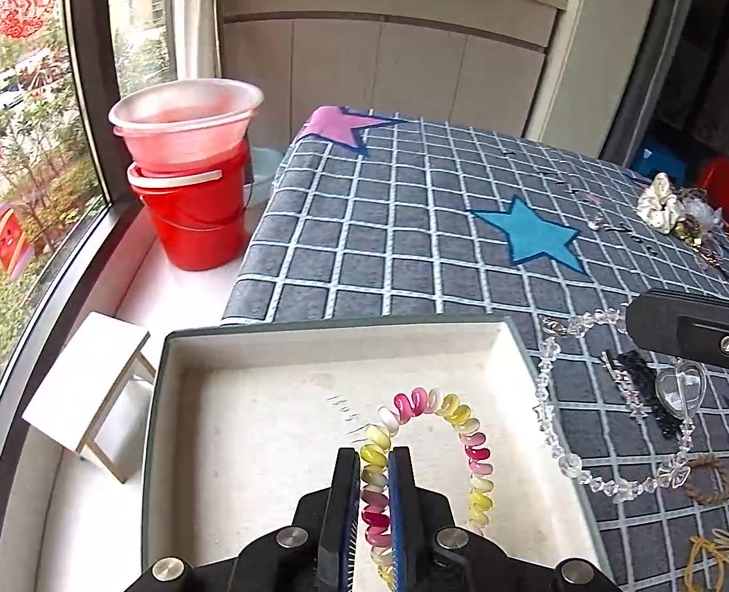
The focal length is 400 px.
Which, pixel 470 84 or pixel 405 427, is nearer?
pixel 405 427

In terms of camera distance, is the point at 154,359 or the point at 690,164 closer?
the point at 154,359

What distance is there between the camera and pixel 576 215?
424 mm

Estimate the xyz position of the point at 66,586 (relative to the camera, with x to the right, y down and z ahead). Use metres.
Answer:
(-0.612, 0.539, 0.469)

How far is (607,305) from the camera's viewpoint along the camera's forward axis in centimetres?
31.4

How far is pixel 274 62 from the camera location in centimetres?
120.0

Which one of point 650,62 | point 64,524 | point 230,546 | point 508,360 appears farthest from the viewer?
point 650,62

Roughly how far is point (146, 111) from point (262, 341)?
1035 mm

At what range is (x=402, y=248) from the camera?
33.4 centimetres

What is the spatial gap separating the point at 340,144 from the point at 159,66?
1108 mm

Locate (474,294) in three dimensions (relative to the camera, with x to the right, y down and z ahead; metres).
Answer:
(0.085, -0.002, 0.305)

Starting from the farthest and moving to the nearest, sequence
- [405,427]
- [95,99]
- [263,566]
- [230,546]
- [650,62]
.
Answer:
[650,62], [95,99], [405,427], [230,546], [263,566]

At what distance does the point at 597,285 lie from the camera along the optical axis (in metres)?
0.332

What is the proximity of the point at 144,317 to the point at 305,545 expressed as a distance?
1.077 m

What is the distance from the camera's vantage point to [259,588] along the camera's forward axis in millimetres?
57

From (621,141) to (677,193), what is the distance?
93.4 centimetres

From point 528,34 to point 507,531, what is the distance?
1.466 metres

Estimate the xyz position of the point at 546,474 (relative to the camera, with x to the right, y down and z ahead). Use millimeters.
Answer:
(103, 98, 193)

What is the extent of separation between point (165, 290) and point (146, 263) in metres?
0.159

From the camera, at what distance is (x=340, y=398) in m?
0.224

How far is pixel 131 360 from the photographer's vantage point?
0.654 meters

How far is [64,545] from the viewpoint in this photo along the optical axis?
531mm

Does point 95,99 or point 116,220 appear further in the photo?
point 116,220
